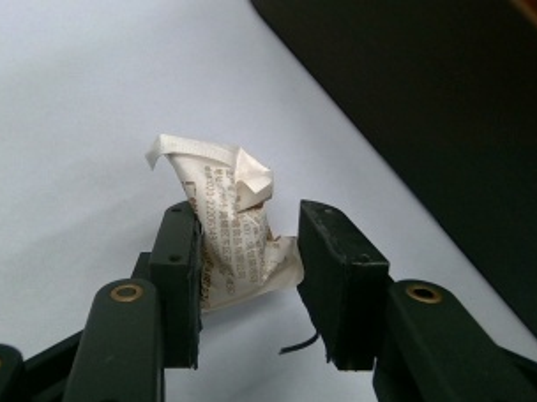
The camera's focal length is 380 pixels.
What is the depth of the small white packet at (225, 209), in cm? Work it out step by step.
True span ≈ 3.9 cm
Edge pixels: (200, 141), (257, 295)
Span in pixels = √((257 - 200)² + (295 - 141)²) = 164 px
Depth = focal length · true span / span in pixels = 380 · 3.9 / 164 = 9.0 cm
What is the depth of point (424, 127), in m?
0.12
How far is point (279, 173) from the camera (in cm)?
13.2
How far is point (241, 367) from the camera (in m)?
0.11
